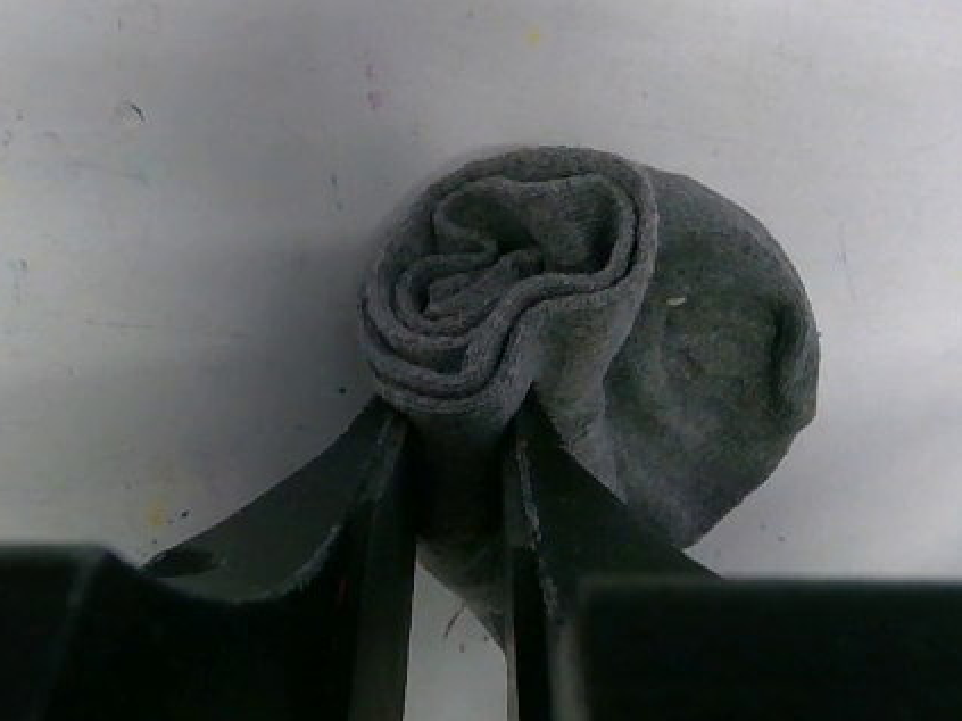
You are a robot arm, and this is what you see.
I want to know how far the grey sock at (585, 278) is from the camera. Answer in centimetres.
The grey sock at (585, 278) sits about 13.4 centimeters away.
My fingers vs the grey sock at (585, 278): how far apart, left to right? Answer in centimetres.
It's 1.9 centimeters right.
